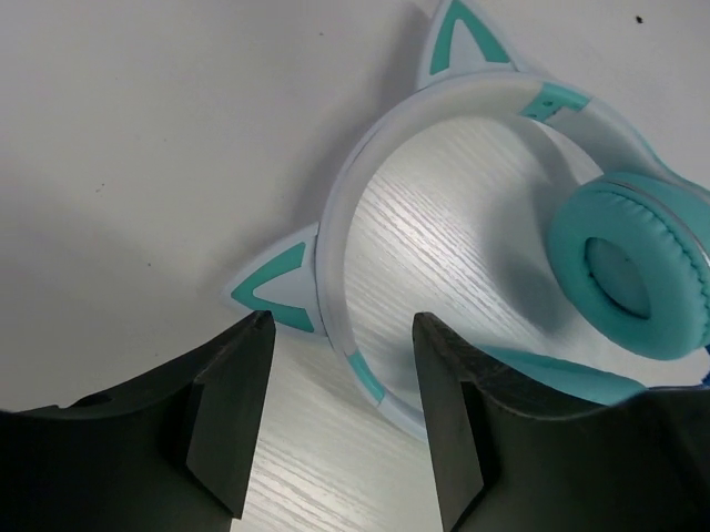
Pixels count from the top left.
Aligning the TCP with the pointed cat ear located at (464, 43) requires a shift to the right.
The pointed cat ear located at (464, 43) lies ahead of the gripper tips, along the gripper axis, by twelve centimetres.
